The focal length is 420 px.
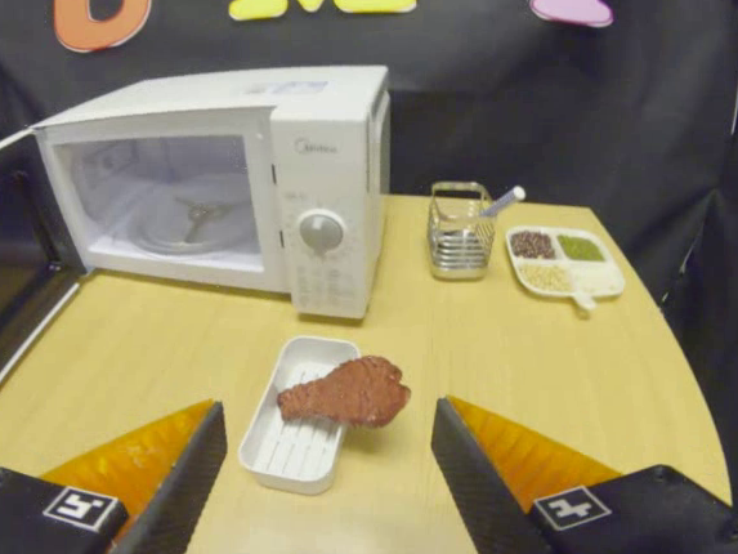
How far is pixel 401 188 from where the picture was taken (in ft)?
2.71

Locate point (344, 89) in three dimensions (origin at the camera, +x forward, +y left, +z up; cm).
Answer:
(38.8, 2.1, 22.0)

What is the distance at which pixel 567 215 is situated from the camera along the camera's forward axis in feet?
2.23

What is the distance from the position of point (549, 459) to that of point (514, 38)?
0.78 m

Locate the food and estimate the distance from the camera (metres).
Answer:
(348, 392), 0.288 metres

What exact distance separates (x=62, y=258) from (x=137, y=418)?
0.939ft

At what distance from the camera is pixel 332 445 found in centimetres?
31.1

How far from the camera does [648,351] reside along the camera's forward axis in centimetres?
39.4

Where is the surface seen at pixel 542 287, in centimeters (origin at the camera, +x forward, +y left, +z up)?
(49.2, -22.2, -1.9)

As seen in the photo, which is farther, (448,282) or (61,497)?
(448,282)

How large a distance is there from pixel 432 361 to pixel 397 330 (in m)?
0.06

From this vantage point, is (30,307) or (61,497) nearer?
(61,497)

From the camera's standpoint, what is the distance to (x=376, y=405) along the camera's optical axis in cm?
26.2

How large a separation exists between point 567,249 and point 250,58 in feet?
2.29

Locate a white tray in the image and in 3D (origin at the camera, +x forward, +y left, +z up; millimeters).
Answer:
(293,436), at (318, 59, -152)

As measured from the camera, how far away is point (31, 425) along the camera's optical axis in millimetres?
289

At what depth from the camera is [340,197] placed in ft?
1.14

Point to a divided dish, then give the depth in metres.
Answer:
[564, 262], 0.533 metres

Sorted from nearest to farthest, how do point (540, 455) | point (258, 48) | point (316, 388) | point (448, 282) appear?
point (540, 455), point (316, 388), point (448, 282), point (258, 48)

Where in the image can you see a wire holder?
[460, 229]

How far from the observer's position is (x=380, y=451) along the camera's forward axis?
31.9cm
